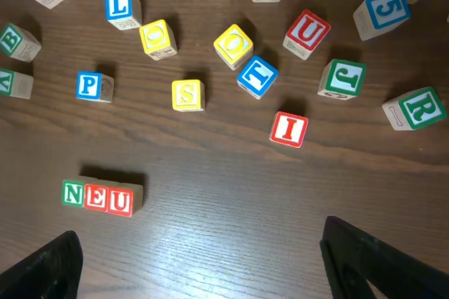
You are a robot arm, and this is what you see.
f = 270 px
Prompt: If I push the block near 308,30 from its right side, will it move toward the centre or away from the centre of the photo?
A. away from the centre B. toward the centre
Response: B.

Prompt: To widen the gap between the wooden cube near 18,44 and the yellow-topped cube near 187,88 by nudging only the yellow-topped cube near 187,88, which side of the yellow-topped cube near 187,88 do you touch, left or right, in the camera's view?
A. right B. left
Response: B.

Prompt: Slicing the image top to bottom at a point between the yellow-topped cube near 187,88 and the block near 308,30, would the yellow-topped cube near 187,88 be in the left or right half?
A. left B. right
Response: A.

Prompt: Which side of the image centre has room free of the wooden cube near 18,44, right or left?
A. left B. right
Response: B.

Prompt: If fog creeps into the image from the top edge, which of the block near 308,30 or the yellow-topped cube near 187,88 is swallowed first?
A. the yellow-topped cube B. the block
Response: B.

